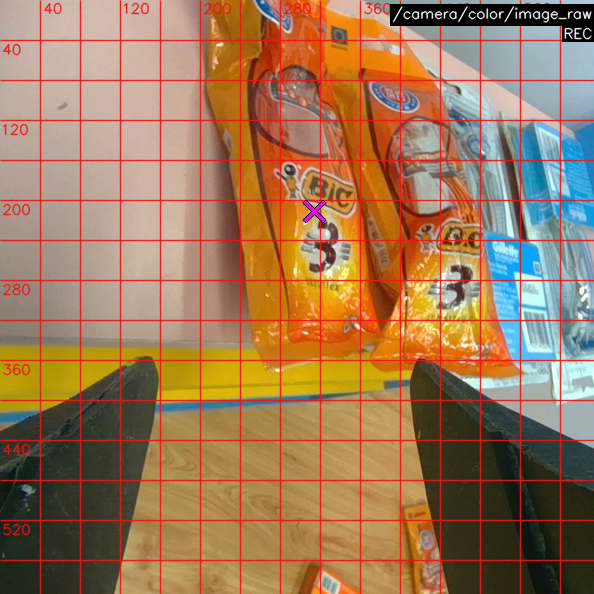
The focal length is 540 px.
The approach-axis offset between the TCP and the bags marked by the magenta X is 0.068 m.
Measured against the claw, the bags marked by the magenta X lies right.
